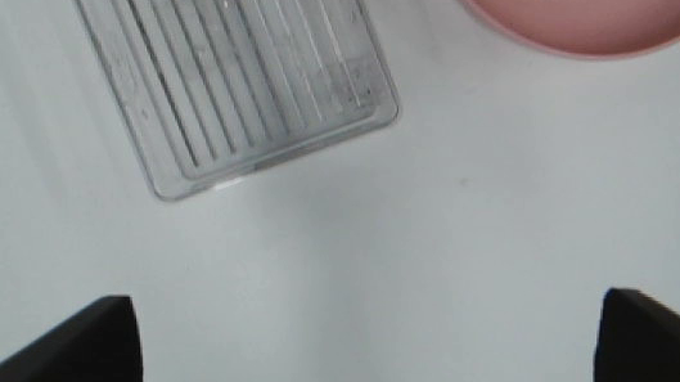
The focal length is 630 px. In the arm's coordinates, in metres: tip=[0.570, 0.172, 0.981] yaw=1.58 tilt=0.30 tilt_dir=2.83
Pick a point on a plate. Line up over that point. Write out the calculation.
Plate: at (580, 8)
Going straight down, the gripper lands at: (318, 190)
Gap right in the image ≈ 0.152 m
Gap up in the image ≈ 0.109 m
Image right, in the arm's axes = (cos(yaw), sin(yaw)) = (cos(1.58), sin(1.58)) = (-0.009, 1.000)
Image up, in the arm's axes = (-sin(yaw), cos(yaw)) = (-1.000, -0.009)
Move = gap right * image right + gap up * image up = 0.152 * (-0.009, 1.000) + 0.109 * (-1.000, -0.009) = (-0.110, 0.151) m
Goal = tip + move = (0.570, 0.172) + (-0.110, 0.151) = (0.460, 0.323) m
Distance to move = sqrt((-0.110)^2 + 0.151^2) = 0.187 m
Already lined up (within 0.02 m)? 0.187 >= 0.02, so no
